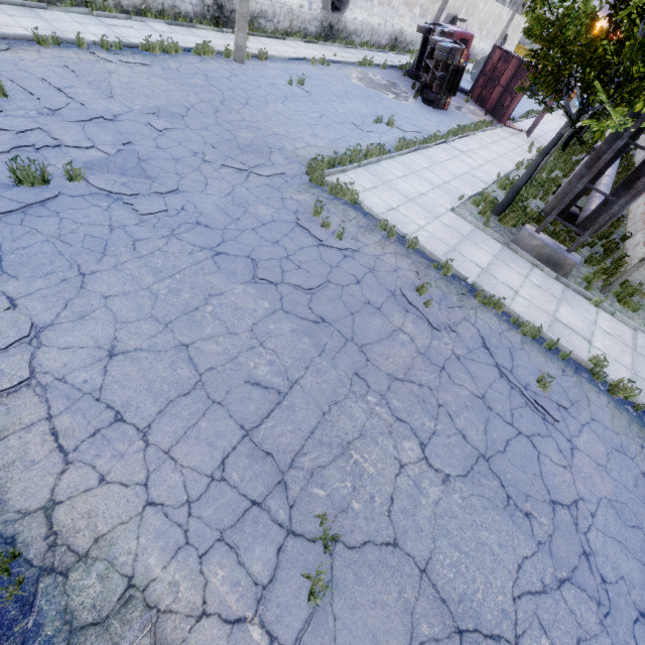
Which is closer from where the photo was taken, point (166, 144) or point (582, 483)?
point (582, 483)

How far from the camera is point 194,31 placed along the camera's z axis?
581 inches

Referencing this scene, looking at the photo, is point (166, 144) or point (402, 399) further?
point (166, 144)

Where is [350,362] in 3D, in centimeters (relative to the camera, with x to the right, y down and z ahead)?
(46, 66, 533)

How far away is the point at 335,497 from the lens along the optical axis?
3.96 meters

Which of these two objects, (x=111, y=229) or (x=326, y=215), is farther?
(x=326, y=215)

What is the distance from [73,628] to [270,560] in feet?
5.56

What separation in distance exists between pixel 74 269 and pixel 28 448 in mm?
2744

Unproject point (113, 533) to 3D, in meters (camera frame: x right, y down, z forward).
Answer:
(-2.06, 2.08, 3.18)

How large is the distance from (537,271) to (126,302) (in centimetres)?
1027

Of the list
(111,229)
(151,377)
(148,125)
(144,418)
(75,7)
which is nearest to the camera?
(144,418)

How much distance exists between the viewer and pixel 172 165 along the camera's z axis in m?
7.48

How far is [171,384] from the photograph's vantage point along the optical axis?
427cm

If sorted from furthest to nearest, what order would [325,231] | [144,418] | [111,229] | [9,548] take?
[325,231] → [111,229] → [144,418] → [9,548]

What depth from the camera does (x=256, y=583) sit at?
324cm

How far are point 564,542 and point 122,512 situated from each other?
5.59 metres

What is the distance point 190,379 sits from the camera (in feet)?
14.4

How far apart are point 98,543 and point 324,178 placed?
848 cm

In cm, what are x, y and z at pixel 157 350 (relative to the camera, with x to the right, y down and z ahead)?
(-231, 39, 451)

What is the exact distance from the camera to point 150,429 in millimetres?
3854

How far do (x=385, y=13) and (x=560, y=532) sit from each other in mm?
33066

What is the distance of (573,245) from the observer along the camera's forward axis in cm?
911

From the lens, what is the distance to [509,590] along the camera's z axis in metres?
3.86
